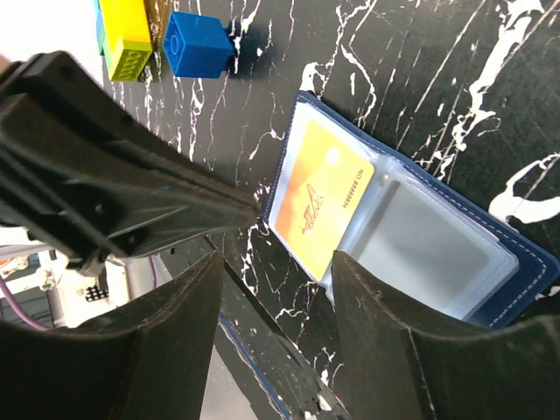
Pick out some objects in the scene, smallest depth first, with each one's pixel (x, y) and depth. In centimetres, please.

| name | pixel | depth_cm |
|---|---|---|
| blue clear plastic wallet | [335, 185] | 19.0 |
| blue toy block | [194, 45] | 24.1 |
| yellow toy block | [128, 49] | 37.8 |
| blue toy block | [101, 37] | 44.9 |

